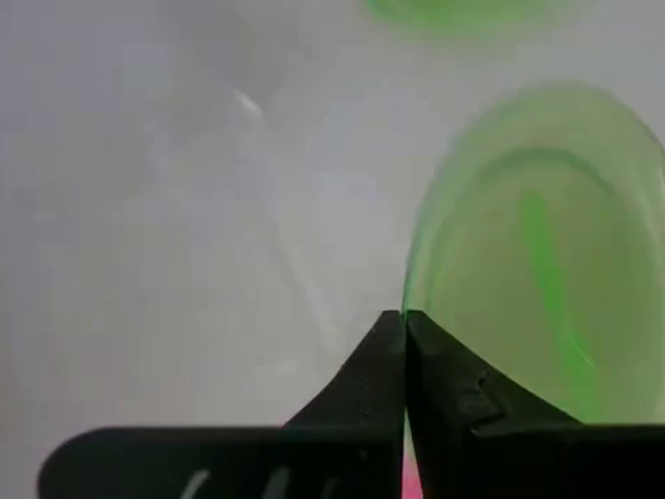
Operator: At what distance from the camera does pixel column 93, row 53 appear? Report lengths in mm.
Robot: It's 301 millimeters away.
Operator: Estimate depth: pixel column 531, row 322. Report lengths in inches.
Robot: Looks like 8.7 inches.
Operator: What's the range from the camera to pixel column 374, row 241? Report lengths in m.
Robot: Pixel column 374, row 241 sits about 0.246 meters away.
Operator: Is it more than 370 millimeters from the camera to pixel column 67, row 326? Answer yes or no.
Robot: no
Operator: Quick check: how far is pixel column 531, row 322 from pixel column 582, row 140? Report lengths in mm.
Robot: Around 98 millimeters.
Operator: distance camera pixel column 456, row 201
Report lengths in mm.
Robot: Maybe 235 millimeters.
